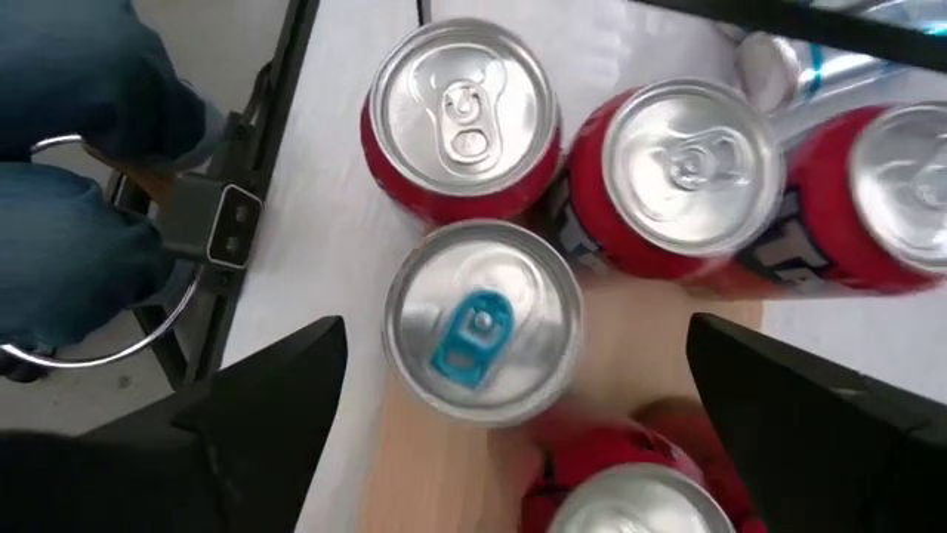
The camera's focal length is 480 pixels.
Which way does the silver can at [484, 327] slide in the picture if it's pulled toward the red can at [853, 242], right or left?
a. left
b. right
b
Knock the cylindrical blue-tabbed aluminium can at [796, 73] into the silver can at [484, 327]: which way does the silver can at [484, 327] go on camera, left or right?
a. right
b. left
b
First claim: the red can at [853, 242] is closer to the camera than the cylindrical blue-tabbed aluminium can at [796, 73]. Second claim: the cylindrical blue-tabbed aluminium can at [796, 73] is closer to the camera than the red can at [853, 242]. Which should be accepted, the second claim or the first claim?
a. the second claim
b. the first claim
b
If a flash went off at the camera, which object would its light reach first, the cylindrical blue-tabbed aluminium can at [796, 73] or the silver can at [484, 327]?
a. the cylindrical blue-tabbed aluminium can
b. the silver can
b
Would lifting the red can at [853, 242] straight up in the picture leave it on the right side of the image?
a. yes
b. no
a
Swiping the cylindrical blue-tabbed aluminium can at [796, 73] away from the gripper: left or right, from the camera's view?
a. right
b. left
a
